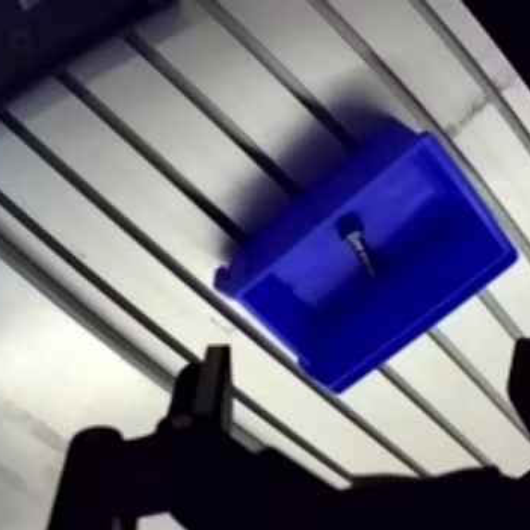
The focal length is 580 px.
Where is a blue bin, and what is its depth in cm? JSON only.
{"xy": [343, 314], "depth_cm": 41.9}
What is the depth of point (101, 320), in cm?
43.5
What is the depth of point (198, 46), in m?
0.347
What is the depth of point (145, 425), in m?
0.463
